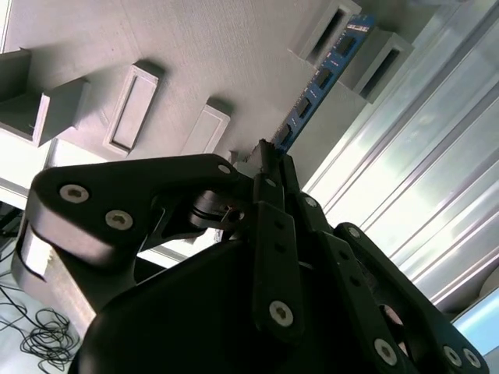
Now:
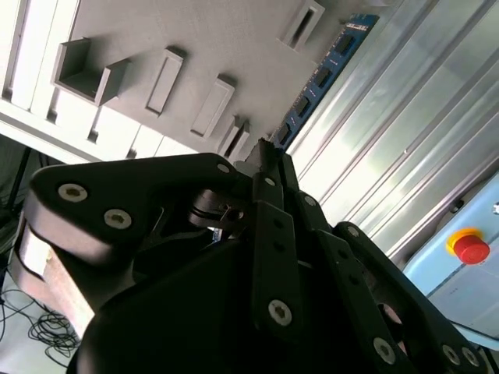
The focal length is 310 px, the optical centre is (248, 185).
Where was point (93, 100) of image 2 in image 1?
[30, 137]
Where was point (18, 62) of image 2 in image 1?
out of view
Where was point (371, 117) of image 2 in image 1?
[411, 151]
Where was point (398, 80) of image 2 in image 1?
[451, 104]
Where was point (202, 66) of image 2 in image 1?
[186, 87]
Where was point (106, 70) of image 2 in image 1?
[44, 97]
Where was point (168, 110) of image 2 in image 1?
[141, 145]
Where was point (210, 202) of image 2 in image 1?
moved
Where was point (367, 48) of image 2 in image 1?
[412, 62]
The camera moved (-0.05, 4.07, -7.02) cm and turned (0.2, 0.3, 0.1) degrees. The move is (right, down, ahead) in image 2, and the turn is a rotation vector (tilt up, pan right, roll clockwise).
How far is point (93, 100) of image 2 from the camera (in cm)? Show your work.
Match in image 1: (30, 137)
Lens distortion: small
With the camera's turn undone = (30, 137) rotated by (-0.2, -0.3, -0.1) degrees = (28, 138)
Shift in x = 28 - 93 = -65 px
Pixels from centre = 28 - 248 = -220 px
Depth = (focal length * move right - pixels from centre * move ahead) / shift = (310 * (-0.05) - (-220) * (-7.02)) / (-65) = (-15.5 - 1544.4) / (-65) = -1559.9 / (-65) = 24.0 cm
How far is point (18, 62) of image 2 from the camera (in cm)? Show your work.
Match in image 1: out of view, so can't triangulate
Estimated depth ≈ 26.6 cm
